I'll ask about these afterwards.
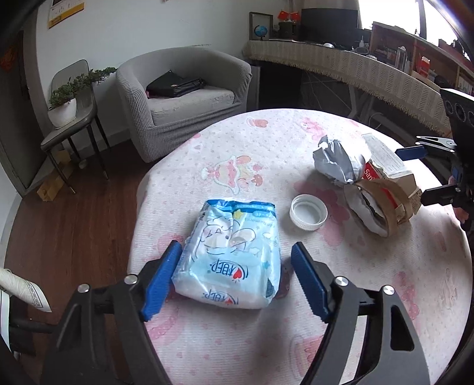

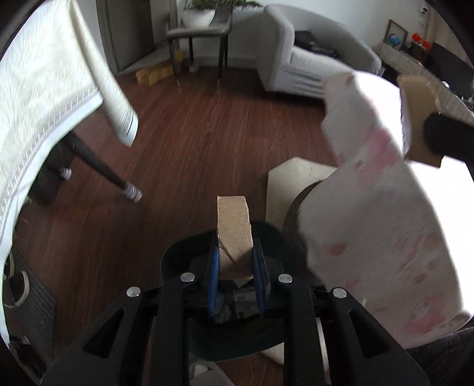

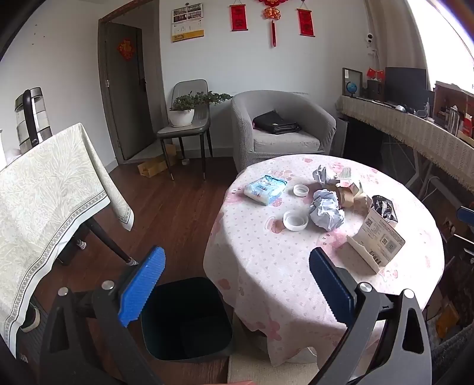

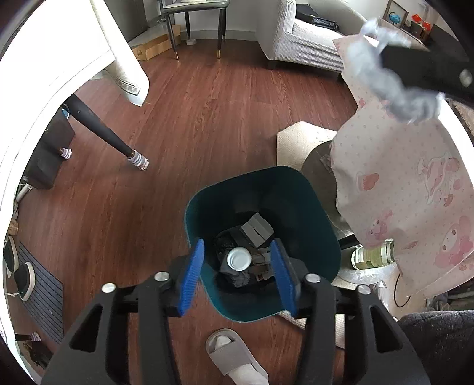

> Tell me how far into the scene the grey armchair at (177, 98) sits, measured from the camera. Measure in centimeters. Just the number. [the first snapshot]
83.7
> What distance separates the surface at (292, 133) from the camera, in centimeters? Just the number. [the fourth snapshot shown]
68.7
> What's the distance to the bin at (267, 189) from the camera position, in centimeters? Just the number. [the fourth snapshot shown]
38.3
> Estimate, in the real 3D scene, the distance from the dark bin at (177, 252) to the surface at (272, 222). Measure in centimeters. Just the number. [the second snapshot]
38.0
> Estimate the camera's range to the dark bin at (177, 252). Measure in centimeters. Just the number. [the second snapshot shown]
31.2
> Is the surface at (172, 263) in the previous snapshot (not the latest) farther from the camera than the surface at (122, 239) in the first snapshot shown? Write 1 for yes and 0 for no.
1
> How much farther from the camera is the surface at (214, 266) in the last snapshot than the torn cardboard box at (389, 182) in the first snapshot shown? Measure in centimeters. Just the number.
33.1
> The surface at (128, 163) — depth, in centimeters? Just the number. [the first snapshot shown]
105.1
